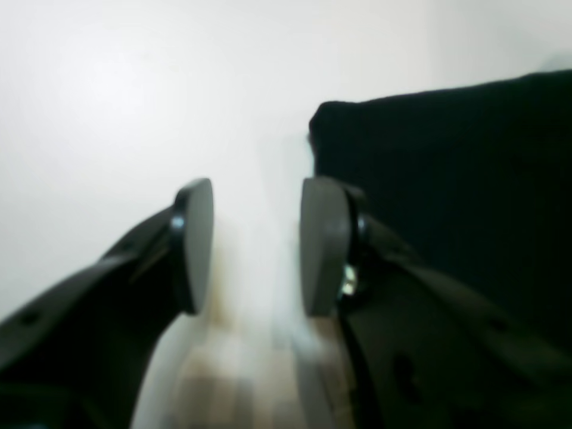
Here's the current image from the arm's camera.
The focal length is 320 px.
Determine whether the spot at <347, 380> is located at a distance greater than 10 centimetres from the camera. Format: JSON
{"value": true}
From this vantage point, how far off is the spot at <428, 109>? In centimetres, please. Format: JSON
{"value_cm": 16}
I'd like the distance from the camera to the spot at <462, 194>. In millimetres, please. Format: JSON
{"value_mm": 156}
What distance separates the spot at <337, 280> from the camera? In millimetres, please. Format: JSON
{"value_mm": 90}
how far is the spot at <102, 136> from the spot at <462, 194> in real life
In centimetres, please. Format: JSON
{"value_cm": 16}
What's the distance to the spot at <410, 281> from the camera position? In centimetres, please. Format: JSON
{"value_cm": 7}
